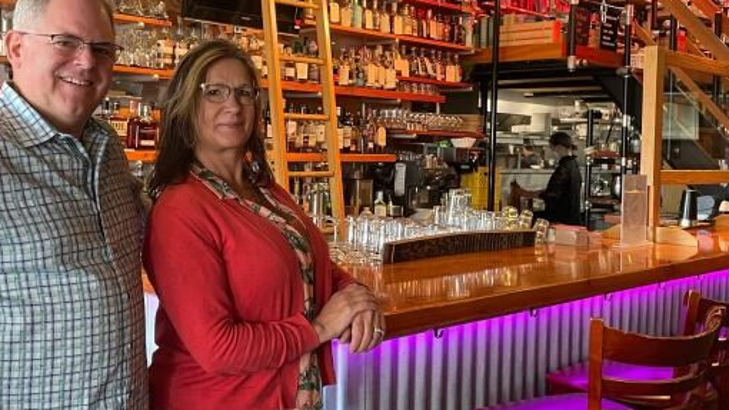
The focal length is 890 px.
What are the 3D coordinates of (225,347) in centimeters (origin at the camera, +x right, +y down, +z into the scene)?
(-25, 25, 158)

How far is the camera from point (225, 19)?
198 inches

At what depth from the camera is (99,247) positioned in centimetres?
148

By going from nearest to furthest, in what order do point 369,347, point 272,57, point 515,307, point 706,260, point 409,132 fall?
point 369,347 < point 515,307 < point 706,260 < point 272,57 < point 409,132

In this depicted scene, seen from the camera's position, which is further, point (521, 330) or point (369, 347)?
point (521, 330)

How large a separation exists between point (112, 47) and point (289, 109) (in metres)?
4.56

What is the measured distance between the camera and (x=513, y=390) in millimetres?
2888

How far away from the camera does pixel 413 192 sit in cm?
682

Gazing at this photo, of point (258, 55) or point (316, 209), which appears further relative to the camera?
point (258, 55)

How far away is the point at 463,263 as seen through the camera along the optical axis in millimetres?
3072

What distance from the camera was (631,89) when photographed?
7.39 metres

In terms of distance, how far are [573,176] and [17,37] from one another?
6553 millimetres

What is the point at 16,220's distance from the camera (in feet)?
4.50

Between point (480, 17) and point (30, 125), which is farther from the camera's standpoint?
point (480, 17)

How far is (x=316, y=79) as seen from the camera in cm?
580

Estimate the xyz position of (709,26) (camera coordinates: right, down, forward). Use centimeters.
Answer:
(299, -155, 785)

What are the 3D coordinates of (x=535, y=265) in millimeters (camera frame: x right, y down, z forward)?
(586, 207, 3091)

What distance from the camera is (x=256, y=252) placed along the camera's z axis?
1649 millimetres

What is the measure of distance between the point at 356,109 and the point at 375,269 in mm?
4042

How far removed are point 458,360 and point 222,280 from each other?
47.7 inches

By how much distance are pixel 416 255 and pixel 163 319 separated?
4.90 feet

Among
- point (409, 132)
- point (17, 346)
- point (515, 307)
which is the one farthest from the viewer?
point (409, 132)

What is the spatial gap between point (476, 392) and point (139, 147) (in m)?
2.71
